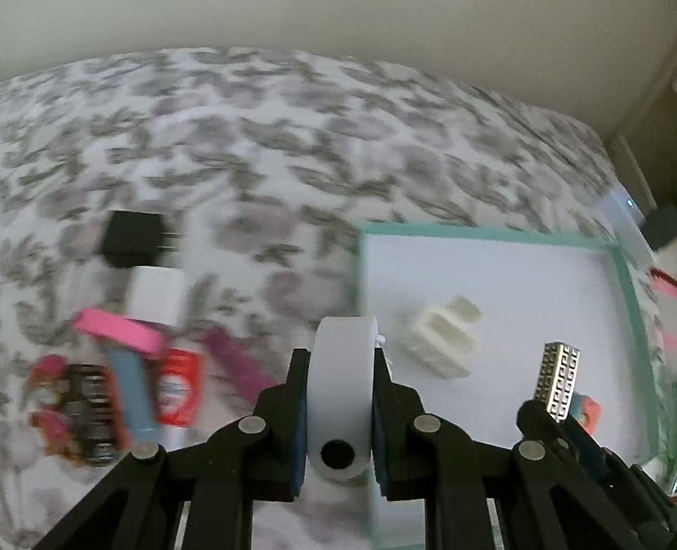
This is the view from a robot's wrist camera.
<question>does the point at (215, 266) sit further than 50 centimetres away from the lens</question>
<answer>no</answer>
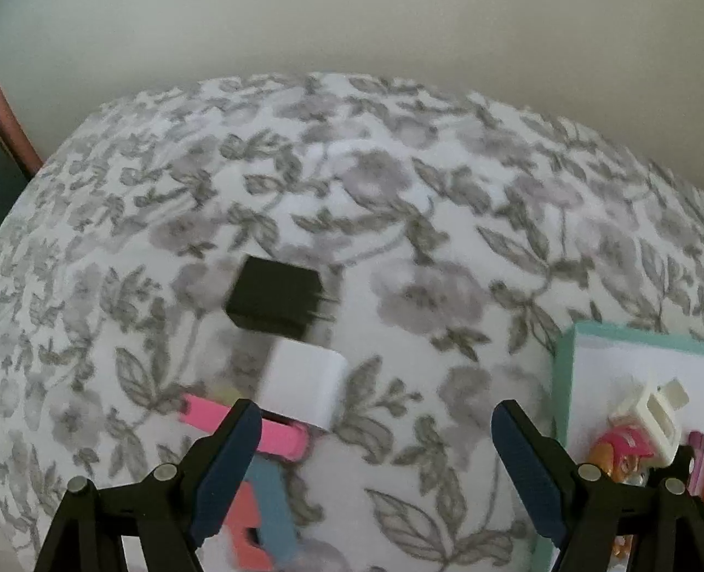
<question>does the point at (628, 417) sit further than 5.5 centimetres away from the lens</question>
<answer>yes</answer>
